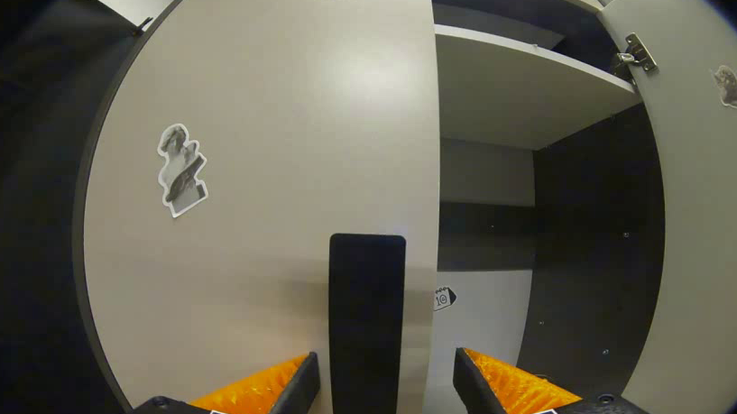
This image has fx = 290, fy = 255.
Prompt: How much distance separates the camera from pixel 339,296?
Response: 10.4 cm.

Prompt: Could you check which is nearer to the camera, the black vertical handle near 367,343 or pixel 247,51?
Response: It looks like the black vertical handle near 367,343 is nearer.

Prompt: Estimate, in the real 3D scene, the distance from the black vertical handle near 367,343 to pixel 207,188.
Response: The distance is about 12.1 cm.

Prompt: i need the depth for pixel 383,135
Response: Estimated at 14.6 cm.

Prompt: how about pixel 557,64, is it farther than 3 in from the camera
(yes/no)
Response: yes

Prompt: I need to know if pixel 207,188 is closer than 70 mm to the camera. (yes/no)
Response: no

